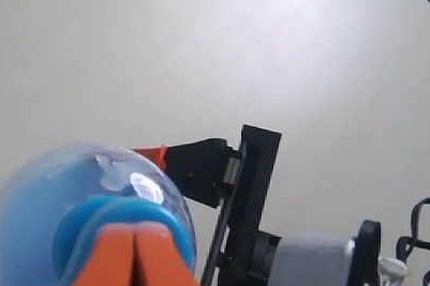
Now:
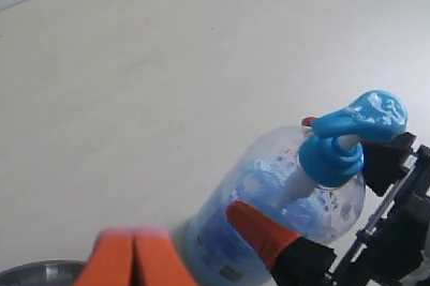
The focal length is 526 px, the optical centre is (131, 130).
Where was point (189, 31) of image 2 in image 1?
out of view
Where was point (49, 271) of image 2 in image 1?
out of view
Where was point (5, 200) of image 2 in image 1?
out of view
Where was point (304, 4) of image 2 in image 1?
out of view
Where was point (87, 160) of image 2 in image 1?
out of view
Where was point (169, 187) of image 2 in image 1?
out of view
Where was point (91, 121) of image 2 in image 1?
out of view
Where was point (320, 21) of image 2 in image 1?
out of view
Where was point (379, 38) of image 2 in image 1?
out of view
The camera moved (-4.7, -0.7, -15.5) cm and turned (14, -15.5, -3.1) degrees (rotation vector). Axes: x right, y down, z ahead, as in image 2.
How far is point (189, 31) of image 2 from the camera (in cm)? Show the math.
Match in image 1: out of view, so can't triangulate
Depth ≈ 63.8 cm
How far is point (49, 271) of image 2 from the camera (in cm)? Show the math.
Match in image 1: out of view, so can't triangulate
Depth ≈ 46.7 cm
